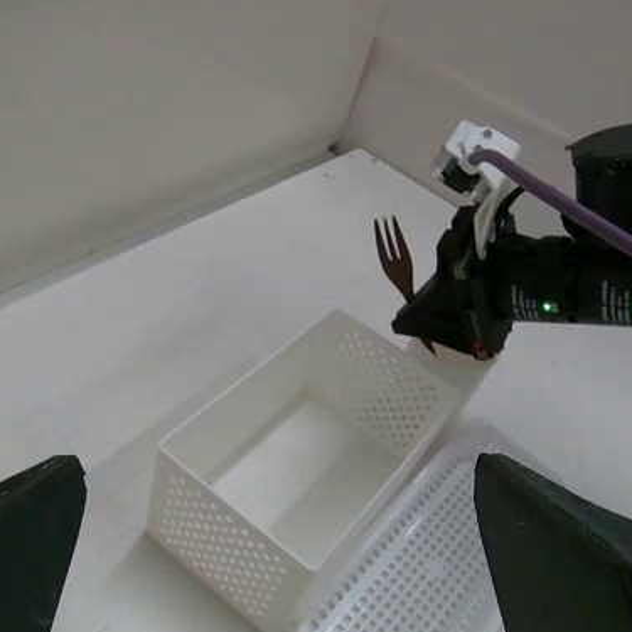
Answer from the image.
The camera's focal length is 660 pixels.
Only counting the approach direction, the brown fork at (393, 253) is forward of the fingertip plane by 0.35 m.
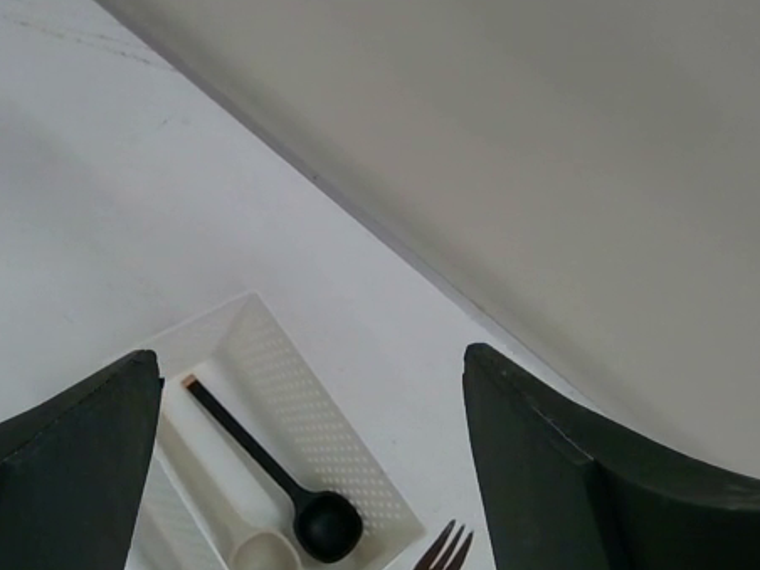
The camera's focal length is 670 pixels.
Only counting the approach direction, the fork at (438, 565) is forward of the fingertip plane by 0.04 m.
